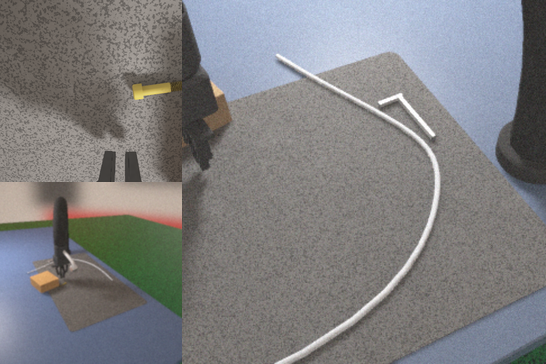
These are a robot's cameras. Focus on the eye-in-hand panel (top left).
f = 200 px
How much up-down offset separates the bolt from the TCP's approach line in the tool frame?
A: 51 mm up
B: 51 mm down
A
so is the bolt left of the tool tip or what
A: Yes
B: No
B
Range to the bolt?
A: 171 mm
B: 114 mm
B
